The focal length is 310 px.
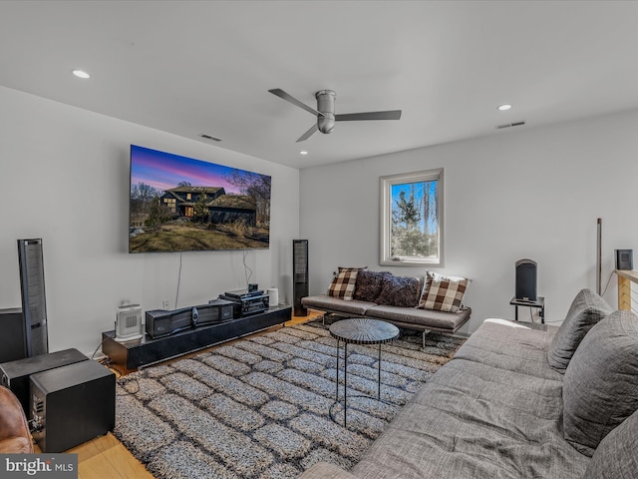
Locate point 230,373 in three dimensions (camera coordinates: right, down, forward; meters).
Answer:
(-0.78, 1.18, 2.76)

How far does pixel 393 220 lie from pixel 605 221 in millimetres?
2352

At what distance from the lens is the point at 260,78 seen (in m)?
2.44

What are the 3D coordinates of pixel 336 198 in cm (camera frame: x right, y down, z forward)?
(29, -68, 516)

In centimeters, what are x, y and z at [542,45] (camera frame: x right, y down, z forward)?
(144, -125, 202)

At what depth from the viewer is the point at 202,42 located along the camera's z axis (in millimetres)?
2014

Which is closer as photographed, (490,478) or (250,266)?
(490,478)

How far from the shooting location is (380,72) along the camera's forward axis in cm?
237

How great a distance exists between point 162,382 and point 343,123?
2.98m

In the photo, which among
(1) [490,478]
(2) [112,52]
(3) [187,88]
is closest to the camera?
(1) [490,478]

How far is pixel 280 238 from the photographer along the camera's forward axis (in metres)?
5.31

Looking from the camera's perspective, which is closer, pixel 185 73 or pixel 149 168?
pixel 185 73

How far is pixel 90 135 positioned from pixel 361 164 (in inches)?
135

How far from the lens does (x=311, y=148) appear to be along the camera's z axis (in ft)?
14.1

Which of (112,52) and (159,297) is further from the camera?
(159,297)

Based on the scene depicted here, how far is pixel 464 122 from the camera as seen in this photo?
3359 millimetres

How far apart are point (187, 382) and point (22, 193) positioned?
2.20m

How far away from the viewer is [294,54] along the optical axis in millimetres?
2135

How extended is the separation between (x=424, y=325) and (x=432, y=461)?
96.2 inches

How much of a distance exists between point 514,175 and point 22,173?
497 centimetres

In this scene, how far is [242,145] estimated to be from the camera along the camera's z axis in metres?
4.21

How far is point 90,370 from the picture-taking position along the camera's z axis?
2.00 m

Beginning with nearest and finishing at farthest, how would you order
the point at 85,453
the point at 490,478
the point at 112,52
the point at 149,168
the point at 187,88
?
1. the point at 490,478
2. the point at 85,453
3. the point at 112,52
4. the point at 187,88
5. the point at 149,168
